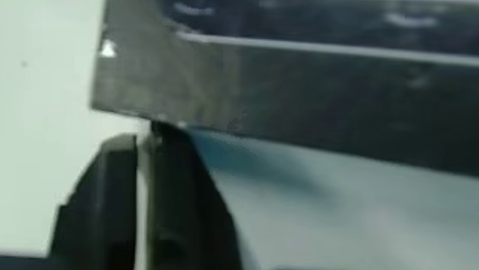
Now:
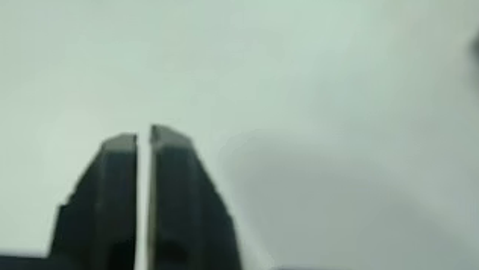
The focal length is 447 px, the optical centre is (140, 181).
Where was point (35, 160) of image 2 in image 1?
out of view
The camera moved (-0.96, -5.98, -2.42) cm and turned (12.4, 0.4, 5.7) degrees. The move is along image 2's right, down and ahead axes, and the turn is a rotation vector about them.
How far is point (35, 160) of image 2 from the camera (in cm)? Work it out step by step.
Same point in image 1: out of view, so can't triangulate
Depth by eye ≈ 18.2 cm
